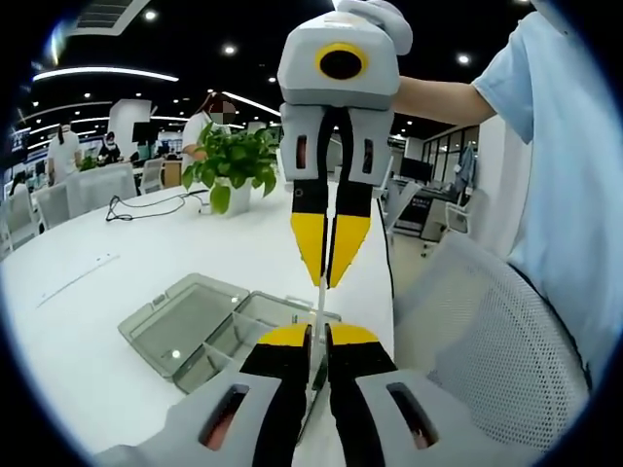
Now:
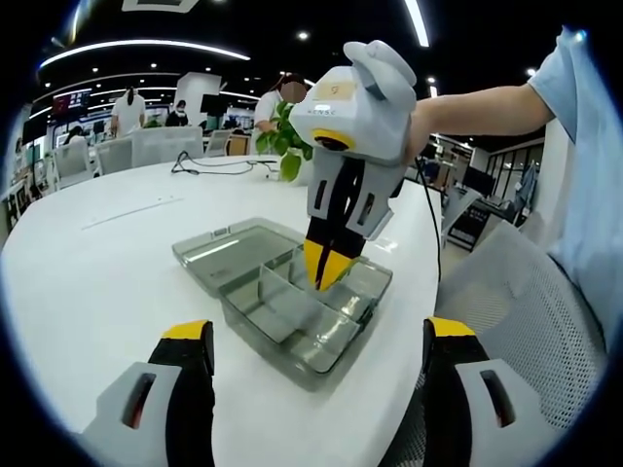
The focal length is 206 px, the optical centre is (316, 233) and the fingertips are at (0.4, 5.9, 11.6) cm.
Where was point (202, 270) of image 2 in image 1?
[153, 351]
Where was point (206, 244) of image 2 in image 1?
[149, 317]
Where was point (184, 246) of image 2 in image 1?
[129, 324]
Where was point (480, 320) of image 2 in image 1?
[440, 337]
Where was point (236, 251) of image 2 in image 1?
[178, 322]
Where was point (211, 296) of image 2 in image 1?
[168, 381]
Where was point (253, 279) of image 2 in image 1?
[202, 355]
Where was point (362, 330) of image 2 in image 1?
[318, 395]
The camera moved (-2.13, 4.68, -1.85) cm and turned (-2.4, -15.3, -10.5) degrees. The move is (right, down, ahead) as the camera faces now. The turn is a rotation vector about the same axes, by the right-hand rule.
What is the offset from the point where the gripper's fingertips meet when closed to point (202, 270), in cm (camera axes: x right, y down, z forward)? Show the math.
Same point in image 1: (153, 351)
Lens distortion: too large to triangulate
Estimated depth ≈ 20.1 cm
Right of the camera ≈ -12.6 cm
Down from the camera ≈ 4.2 cm
Offset = (right, down, depth) − fingertips = (-12.6, 4.2, 20.1) − (0.4, 5.9, 11.6) = (-13.0, -1.7, 8.5) cm
Is that point where the fingertips would close? no
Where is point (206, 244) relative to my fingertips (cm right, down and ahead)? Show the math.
Same point in image 1: (149, 317)
Lens distortion: too large to triangulate
Estimated depth ≈ 24.7 cm
Right of the camera ≈ -14.7 cm
Down from the camera ≈ 1.6 cm
Offset = (right, down, depth) − fingertips = (-14.7, 1.6, 24.7) − (0.4, 5.9, 11.6) = (-15.1, -4.3, 13.1) cm
Is that point where the fingertips would close? no
